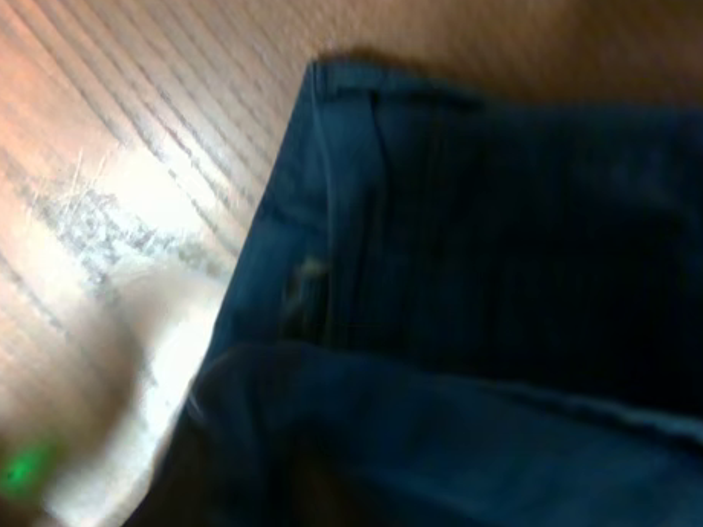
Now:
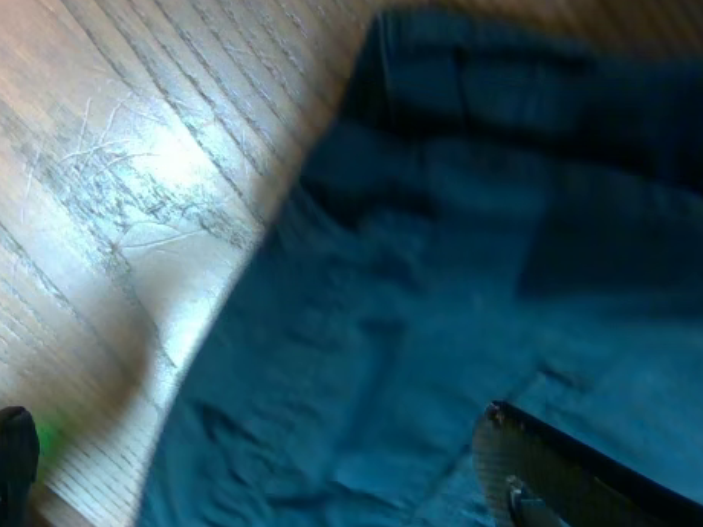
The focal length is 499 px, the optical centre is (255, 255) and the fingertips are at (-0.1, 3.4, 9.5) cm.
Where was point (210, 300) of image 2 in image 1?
[189, 323]
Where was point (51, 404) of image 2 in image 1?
[44, 423]
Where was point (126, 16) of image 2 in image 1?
[113, 78]
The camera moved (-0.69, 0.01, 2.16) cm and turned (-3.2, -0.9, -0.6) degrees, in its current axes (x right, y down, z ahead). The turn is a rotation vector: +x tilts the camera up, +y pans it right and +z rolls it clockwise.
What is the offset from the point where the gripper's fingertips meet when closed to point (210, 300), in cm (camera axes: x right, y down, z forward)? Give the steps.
In image 1: (189, 323)
Lens distortion: small
With the camera's turn undone = (189, 323) rotated by (3.2, 0.9, 0.6) degrees = (197, 294)
Disparity in x = 197 - 210 = -13 px
Pixels from centre = 197 - 255 = -58 px
Depth = (focal length · move right - pixels from centre · move ahead) / disparity = (499 · (-0.69) - (-58) · 2.16) / (-13) = (-344.31 - (-125.28)) / (-13) = -219.03 / (-13) = 16.8 cm
Right of the camera = (x - centre x) · depth / focal length = (210 - 255) · 16.8 / 499 = -1.5 cm
Down from the camera = (y - centre y) · depth / focal length = (300 - 255) · 16.8 / 499 = 1.5 cm
From the fingertips = (right, down, depth) - fingertips = (-1.5, 1.5, 16.8) - (-0.1, 3.4, 9.5) = (-1.4, -1.9, 7.3) cm
Between the fingers? no
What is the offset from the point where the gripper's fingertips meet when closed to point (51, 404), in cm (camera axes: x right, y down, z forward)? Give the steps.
In image 1: (44, 423)
Lens distortion: small, but the shift is too small to rely on once the turn is undone
Depth by eye ≈ 20.7 cm
Right of the camera = (x - centre x) · depth / focal length = (51 - 255) · 20.7 / 499 = -8.5 cm
Down from the camera = (y - centre y) · depth / focal length = (404 - 255) · 20.7 / 499 = 6.2 cm
From the fingertips = (right, down, depth) - fingertips = (-8.5, 6.2, 20.7) - (-0.1, 3.4, 9.5) = (-8.4, 2.8, 11.2) cm
Between the fingers? no
